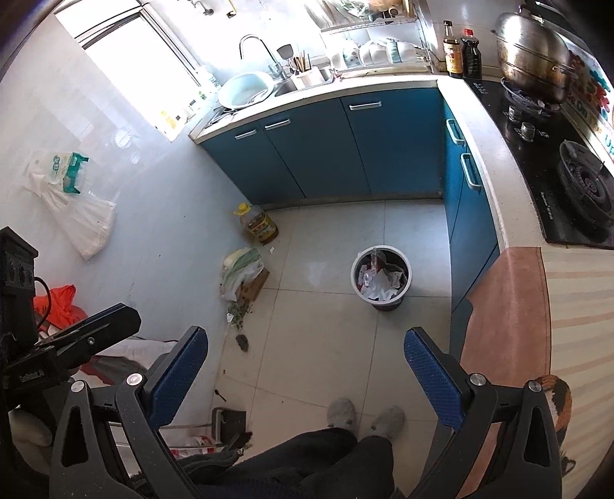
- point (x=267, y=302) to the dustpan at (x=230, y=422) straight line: 76 centimeters
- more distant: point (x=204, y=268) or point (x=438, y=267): point (x=204, y=268)
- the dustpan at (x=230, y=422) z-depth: 106 centimeters
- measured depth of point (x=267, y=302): 135 centimeters
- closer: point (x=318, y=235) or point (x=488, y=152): point (x=488, y=152)
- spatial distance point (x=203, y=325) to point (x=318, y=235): 85 centimeters
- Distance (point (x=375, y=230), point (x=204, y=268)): 97 centimeters
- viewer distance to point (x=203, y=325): 119 centimeters
